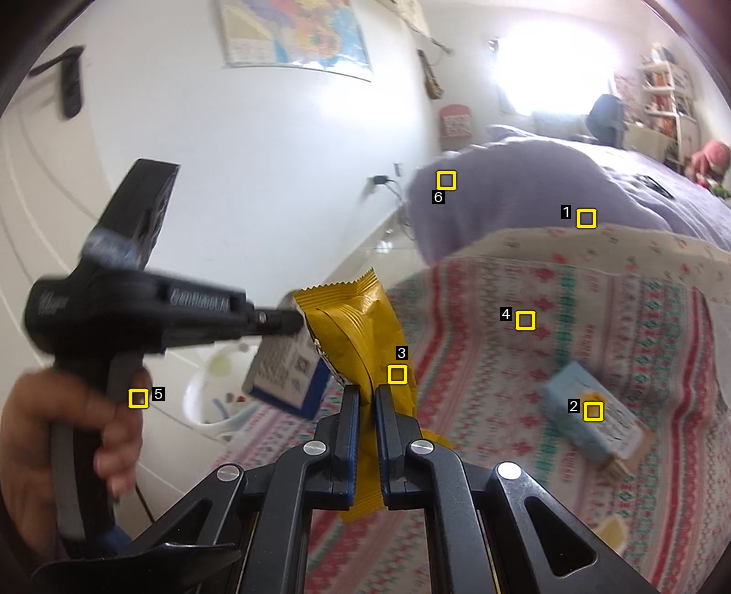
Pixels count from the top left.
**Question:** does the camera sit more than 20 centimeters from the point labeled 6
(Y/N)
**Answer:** Y.

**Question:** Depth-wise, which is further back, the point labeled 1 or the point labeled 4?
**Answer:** Of the point labeled 1 and the point labeled 4, the more distant from the viewpoint is the point labeled 4.

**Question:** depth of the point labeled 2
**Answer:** Measured from the camera, the point labeled 2 is 16.8 centimeters away.

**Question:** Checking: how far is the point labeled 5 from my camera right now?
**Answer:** The point labeled 5 has a depth from the camera of 10.6 centimeters.

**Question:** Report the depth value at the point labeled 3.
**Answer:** In this image, the depth of the point labeled 3 is roughly 14.0 centimeters.

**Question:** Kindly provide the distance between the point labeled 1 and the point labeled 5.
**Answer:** The straight-line distance between the point labeled 1 and the point labeled 5 is 35.0 centimeters.

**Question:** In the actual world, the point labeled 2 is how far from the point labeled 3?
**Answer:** The Euclidean distance from the point labeled 2 to the point labeled 3 measures 18.1 centimeters.

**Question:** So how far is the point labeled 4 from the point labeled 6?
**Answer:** Measured in 3D, the distance from the point labeled 4 to the point labeled 6 is 17.1 centimeters.

